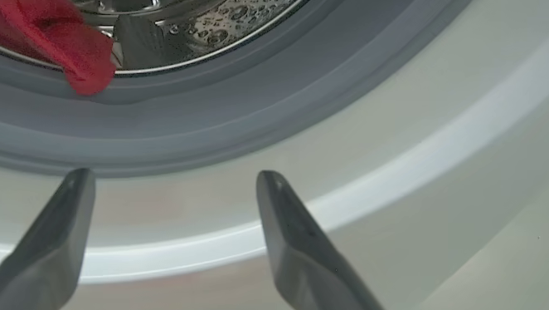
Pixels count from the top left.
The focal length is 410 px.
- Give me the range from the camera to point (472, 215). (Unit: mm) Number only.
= 307
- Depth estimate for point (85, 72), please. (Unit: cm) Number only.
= 20.8
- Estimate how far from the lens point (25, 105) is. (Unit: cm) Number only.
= 17.6
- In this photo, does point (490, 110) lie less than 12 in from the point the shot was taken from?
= yep
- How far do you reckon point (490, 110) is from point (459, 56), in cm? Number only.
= 4.2
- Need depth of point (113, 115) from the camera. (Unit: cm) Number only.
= 19.6
